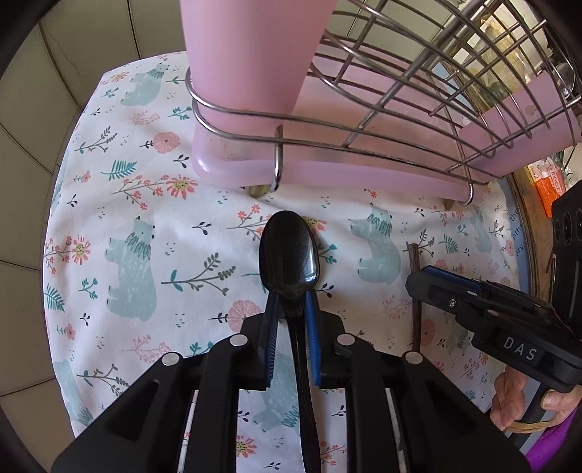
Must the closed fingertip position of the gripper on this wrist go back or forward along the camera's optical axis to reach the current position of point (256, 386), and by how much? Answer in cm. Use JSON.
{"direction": "back", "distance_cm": 6.5}

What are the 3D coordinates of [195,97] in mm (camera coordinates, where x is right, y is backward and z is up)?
(-44, -80, 65)

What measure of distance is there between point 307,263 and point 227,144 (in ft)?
0.262

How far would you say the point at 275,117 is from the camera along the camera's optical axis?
0.089 metres

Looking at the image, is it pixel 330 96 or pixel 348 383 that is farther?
pixel 330 96

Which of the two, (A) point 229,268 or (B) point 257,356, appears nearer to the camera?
(B) point 257,356

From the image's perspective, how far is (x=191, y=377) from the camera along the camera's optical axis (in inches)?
2.51

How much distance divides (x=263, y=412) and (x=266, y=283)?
8.5 centimetres

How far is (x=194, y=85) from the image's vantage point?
0.078 m

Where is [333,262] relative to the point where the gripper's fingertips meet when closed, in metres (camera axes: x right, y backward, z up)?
(0.027, -0.009, 0.021)

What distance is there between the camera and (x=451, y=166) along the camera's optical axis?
133mm

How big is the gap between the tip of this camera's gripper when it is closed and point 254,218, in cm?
5.3

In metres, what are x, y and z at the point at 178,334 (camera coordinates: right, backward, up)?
(-0.066, -0.111, -0.055)

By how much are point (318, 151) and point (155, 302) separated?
12.9 cm

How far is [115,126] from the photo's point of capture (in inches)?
4.71

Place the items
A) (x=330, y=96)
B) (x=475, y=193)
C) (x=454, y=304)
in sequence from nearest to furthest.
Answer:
(x=454, y=304) < (x=330, y=96) < (x=475, y=193)

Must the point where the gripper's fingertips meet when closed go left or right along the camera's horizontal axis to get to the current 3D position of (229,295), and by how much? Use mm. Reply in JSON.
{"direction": "left", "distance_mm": 35}

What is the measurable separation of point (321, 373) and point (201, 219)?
0.106 meters

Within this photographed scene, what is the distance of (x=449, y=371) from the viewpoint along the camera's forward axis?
14.1 centimetres

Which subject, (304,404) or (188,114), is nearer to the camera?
(304,404)

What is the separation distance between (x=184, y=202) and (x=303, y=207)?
0.076 metres

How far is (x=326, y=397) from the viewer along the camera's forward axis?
0.393ft

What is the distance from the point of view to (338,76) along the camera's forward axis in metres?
0.120

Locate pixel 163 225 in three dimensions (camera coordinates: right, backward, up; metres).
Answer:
(-0.078, -0.122, 0.009)

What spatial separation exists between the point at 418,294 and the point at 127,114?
0.854 feet

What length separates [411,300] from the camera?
147 millimetres

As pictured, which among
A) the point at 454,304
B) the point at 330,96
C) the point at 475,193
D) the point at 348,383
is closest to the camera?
the point at 348,383
